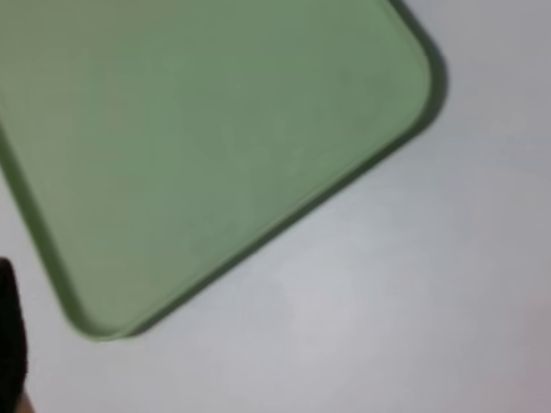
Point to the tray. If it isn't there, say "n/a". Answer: [175, 55]
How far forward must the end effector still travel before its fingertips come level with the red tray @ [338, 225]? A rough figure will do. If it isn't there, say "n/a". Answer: n/a
